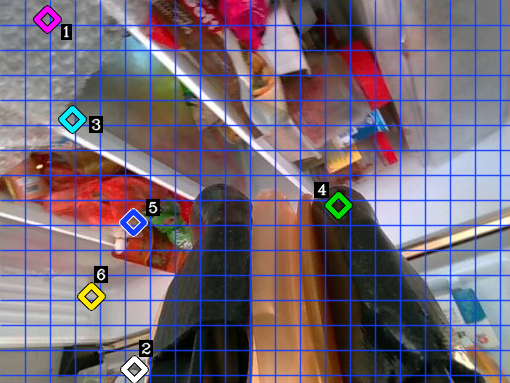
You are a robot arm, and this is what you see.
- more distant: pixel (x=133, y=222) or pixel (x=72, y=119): pixel (x=133, y=222)
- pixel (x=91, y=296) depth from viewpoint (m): 0.85
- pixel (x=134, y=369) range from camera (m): 0.76
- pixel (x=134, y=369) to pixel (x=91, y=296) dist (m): 0.22
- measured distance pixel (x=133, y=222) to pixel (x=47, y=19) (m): 0.45
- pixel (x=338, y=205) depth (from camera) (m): 0.08
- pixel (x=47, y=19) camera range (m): 0.20
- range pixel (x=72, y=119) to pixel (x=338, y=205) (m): 0.39
